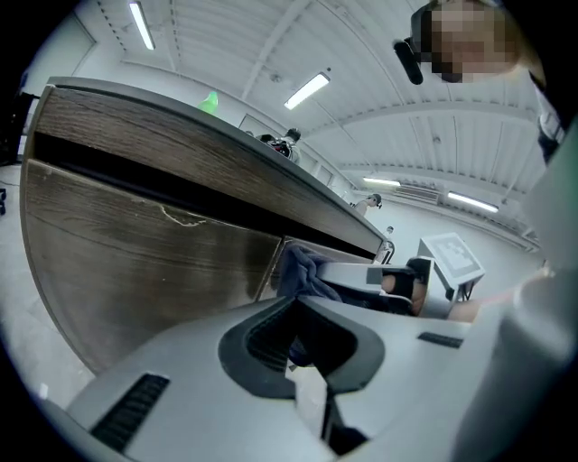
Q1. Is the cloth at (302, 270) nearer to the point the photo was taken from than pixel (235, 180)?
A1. no

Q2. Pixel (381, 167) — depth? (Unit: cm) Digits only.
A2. 317.4

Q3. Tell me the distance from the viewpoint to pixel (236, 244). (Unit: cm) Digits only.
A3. 15.8

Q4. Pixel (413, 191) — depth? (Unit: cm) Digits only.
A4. 302.9

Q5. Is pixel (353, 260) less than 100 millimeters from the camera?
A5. no

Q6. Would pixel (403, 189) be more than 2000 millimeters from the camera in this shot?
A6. yes

